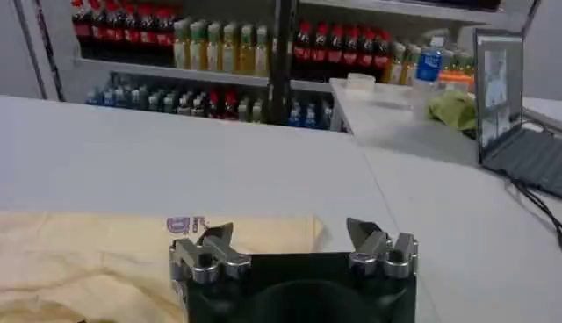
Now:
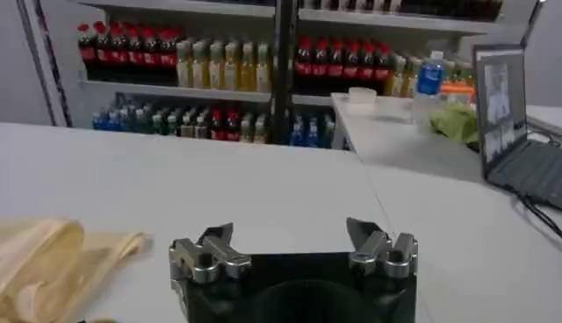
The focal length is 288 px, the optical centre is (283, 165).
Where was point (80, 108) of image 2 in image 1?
[74, 87]
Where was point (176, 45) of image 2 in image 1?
[174, 24]
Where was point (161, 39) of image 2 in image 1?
[158, 17]
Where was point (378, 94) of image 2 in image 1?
[377, 81]
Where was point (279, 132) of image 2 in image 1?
[277, 117]
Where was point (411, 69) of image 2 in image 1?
[410, 57]
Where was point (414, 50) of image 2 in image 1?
[413, 38]
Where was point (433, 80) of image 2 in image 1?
[432, 66]
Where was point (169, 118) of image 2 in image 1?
[166, 100]
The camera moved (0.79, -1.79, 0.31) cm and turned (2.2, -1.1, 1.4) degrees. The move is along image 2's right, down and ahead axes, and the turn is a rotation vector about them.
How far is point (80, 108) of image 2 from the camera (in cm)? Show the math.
Match in image 1: (74, 87)
Lens distortion: small
With the camera's turn undone = (74, 87) rotated by (-2.2, 1.1, -1.4) degrees = (83, 105)
Shift in x = 83 - 80 = 3 px, too small to triangulate
Depth by eye: about 161.4 cm
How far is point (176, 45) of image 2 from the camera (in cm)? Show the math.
Match in image 1: (174, 24)
Lens distortion: small
With the camera's turn undone = (174, 24) rotated by (-2.2, 1.1, -1.4) degrees = (179, 41)
Shift in y = 41 - 45 = -4 px, too small to triangulate
Depth by eye: about 124.4 cm
